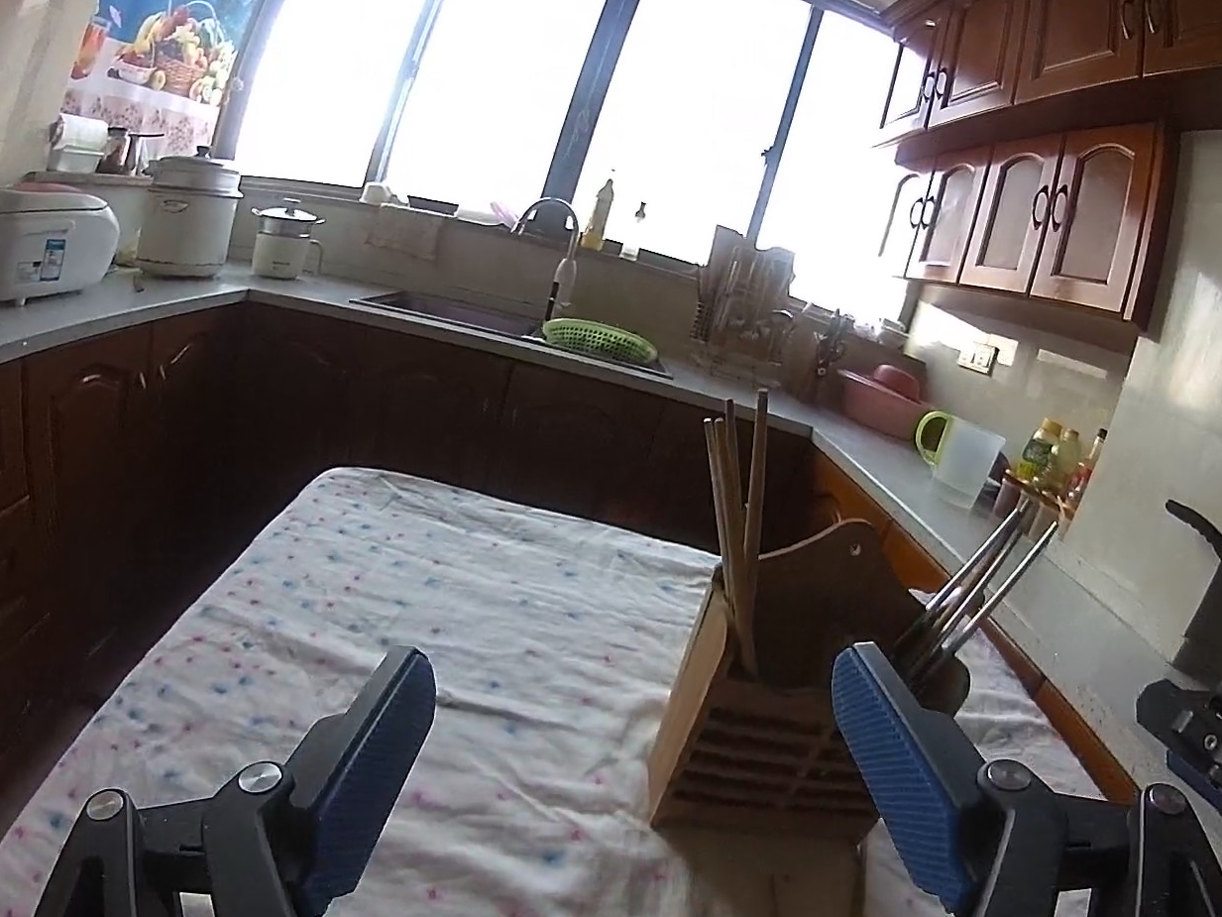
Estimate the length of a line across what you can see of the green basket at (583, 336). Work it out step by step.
True size ≈ 29.4 cm
Edges: (542, 326), (657, 353)
Apparent size = √((657 - 542)² + (353 - 326)²) = 118 px
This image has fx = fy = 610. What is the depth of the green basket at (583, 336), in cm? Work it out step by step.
Distance = focal length × true size / apparent size = 610 × 29.4 / 118 = 152.0 cm
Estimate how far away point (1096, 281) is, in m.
0.851
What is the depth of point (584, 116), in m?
1.765
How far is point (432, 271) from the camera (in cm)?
172.4
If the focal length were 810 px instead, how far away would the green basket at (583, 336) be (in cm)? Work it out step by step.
Distance = focal length × true size / apparent size = 810 × 29.4 / 118 = 201.8 cm
